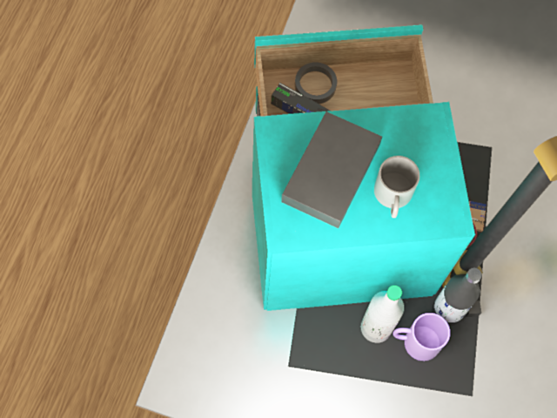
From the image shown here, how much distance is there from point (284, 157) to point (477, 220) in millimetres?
647

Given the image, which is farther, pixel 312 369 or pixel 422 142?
pixel 312 369

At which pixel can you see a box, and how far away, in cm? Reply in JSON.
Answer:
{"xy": [332, 170], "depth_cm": 196.6}

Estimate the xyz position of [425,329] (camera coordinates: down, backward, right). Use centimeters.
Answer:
(29.4, -233.4, 35.8)

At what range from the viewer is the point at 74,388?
2.992 m

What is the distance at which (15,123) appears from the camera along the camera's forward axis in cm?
332.1

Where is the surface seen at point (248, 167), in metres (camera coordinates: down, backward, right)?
(-0.107, -2.482, -0.078)

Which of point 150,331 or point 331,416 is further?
point 150,331

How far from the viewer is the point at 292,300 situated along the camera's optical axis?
228.0 cm

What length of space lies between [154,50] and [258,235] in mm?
1364

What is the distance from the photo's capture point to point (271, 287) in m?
2.160

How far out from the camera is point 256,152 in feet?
6.803

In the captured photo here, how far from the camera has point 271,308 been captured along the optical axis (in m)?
2.326

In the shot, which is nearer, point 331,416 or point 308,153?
point 308,153

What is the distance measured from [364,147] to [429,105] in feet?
0.655

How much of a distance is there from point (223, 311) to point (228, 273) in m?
0.099

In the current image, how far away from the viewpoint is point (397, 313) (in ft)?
7.003

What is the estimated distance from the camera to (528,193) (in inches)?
72.64
